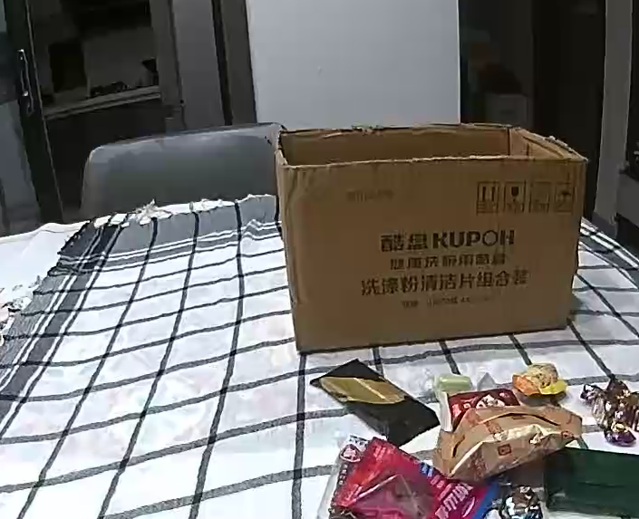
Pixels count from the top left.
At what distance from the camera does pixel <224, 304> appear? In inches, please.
21.1 inches
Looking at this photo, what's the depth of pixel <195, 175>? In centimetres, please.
91.9 centimetres
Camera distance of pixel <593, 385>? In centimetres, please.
37.5 centimetres
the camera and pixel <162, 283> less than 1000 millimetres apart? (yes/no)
yes
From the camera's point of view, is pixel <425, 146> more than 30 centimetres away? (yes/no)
yes
